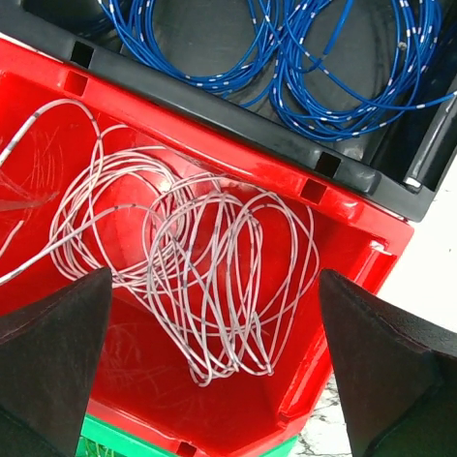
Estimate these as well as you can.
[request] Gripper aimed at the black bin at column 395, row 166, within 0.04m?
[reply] no
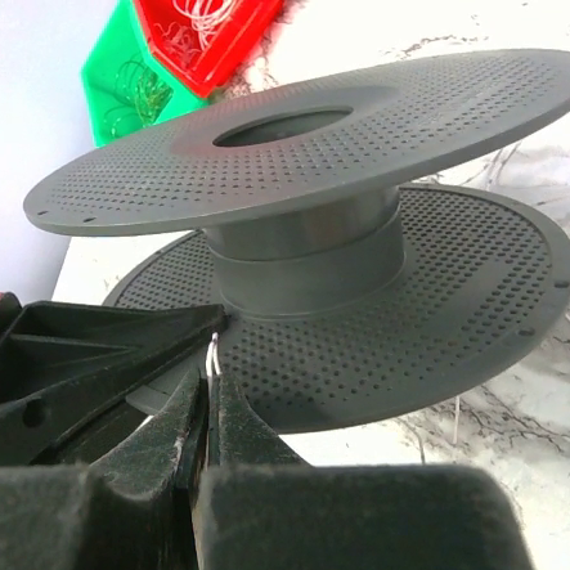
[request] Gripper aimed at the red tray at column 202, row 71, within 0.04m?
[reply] no
